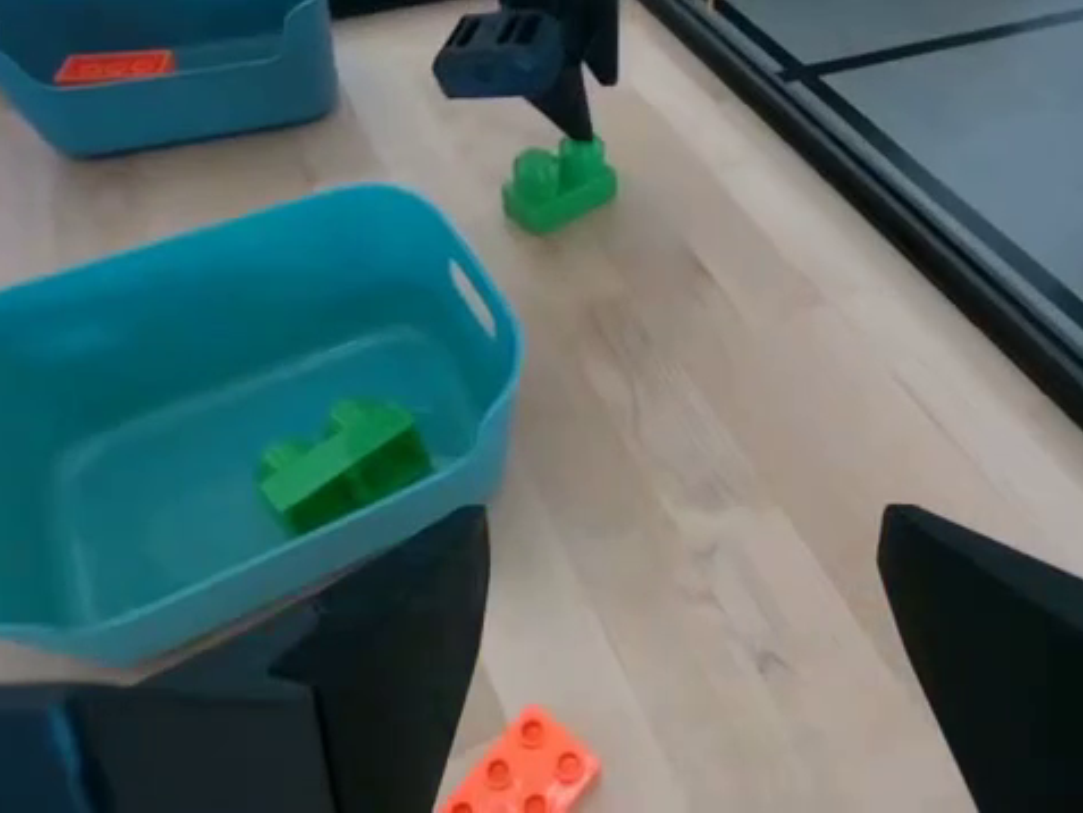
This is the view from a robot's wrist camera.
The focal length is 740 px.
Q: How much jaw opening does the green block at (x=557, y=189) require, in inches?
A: 1.7
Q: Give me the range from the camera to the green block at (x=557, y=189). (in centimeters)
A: 41.9
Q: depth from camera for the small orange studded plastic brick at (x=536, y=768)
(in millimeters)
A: 236
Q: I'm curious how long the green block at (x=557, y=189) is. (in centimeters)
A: 6.3
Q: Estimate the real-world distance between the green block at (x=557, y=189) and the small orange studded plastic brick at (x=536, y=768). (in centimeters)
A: 30.2
